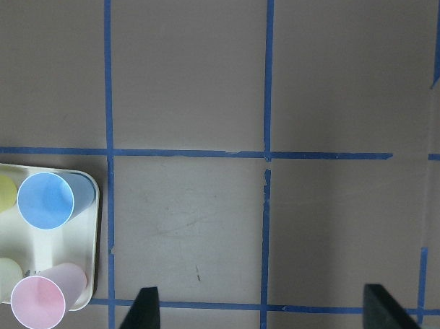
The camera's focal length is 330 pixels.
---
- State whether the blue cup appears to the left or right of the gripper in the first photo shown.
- Left
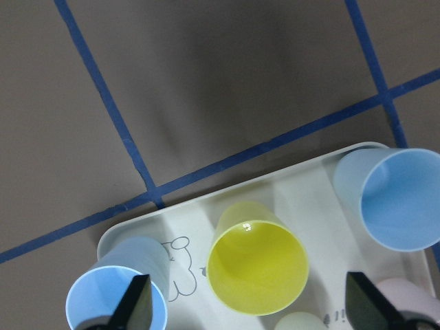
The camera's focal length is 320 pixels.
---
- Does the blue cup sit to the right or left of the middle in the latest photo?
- Right
